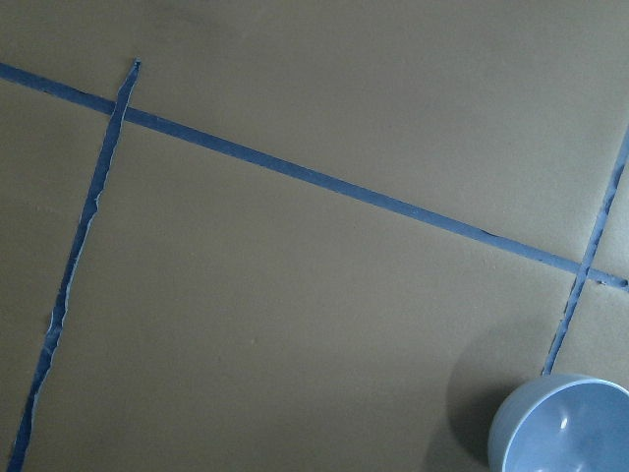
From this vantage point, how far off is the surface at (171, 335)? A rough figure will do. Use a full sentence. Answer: The depth at the surface at (171, 335) is 34 centimetres.
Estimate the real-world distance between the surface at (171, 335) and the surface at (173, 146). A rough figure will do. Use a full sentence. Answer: The actual distance between the surface at (171, 335) and the surface at (173, 146) is close to 14 centimetres.
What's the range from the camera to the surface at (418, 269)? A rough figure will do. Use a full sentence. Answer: The depth at the surface at (418, 269) is 37 centimetres.
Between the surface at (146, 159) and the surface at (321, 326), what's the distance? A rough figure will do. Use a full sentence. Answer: The straight-line distance between the surface at (146, 159) and the surface at (321, 326) is 18 centimetres.
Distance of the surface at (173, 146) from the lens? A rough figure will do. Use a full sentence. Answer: Relative to the camera, the surface at (173, 146) sits at a depth of 33 centimetres.
